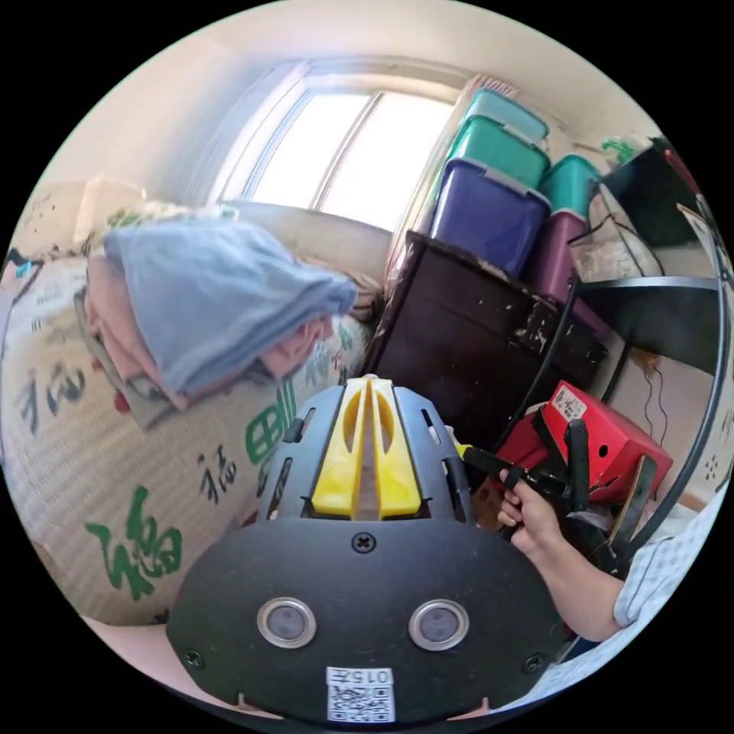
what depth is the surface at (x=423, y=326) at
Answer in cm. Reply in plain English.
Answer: From the lens, the surface at (x=423, y=326) is about 59.4 cm away.
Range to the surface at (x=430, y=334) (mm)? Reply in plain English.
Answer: The surface at (x=430, y=334) appears at a camera distance of 593 mm.
